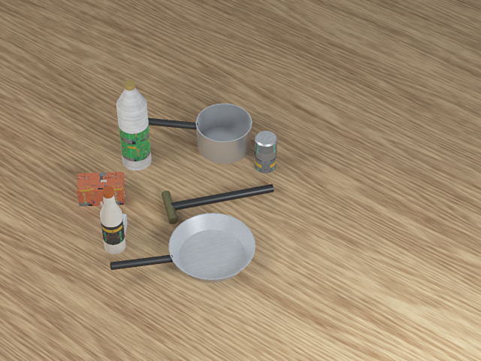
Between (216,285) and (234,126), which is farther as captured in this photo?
(234,126)

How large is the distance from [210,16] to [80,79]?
1.756ft

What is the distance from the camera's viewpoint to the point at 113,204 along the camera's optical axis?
279.7cm

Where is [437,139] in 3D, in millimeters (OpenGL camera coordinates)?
(613, 127, -3239)

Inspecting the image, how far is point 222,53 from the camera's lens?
3519 mm

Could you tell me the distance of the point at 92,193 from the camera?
3.002m

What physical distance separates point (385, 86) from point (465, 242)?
2.239 ft

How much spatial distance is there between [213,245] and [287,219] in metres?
0.233

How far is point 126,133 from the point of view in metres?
3.031

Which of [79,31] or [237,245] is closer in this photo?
[237,245]

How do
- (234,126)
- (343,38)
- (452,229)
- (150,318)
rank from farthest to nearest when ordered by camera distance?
(343,38) > (234,126) > (452,229) > (150,318)

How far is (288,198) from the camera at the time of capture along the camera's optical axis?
10.053 ft

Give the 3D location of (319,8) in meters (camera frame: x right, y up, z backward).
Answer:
(0.281, 0.608, -3.693)

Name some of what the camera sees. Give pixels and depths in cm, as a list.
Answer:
- pan (205,248): 292.7 cm
- hammer (209,199): 303.0 cm

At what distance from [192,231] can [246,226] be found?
15.7cm

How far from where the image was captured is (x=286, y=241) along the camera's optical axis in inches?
116.19

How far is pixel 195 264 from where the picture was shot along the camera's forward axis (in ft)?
9.476

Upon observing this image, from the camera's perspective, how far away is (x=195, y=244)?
2.939 meters
